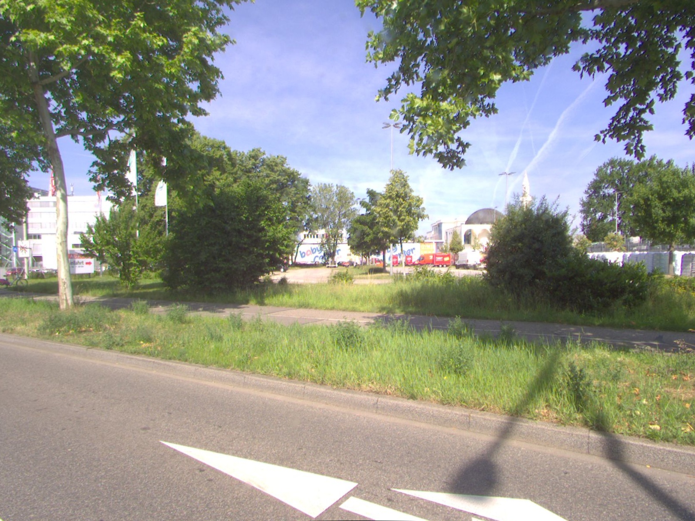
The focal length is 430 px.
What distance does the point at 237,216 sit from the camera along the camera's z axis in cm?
1927

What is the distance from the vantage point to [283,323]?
10373 millimetres

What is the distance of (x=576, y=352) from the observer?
6.27 m

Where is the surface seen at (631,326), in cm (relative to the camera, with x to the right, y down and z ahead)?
(669, 149, 985)

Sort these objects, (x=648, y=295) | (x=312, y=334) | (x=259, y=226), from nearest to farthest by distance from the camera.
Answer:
(x=312, y=334), (x=648, y=295), (x=259, y=226)

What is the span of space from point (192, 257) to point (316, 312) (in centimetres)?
986

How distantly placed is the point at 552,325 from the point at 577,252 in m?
3.04

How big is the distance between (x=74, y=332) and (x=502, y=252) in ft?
38.1

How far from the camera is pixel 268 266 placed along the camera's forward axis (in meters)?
19.1

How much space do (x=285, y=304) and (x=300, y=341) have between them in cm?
893

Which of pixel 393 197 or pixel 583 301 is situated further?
pixel 393 197

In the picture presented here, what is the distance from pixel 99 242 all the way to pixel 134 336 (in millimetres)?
18684

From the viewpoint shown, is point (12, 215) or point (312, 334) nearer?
point (312, 334)

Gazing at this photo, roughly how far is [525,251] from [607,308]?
2.63 m

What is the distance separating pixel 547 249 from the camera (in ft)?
40.5

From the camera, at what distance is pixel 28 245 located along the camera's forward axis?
43234 millimetres

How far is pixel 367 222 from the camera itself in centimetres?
3867

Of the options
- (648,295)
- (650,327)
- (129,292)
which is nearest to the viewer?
(650,327)

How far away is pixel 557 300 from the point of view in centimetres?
1211

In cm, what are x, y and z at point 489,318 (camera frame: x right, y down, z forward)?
(391, 152, 1163)

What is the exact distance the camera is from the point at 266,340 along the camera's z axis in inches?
295

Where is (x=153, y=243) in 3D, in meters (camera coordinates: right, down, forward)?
(-11.29, -0.96, 25.16)

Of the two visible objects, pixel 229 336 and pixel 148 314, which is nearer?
pixel 229 336
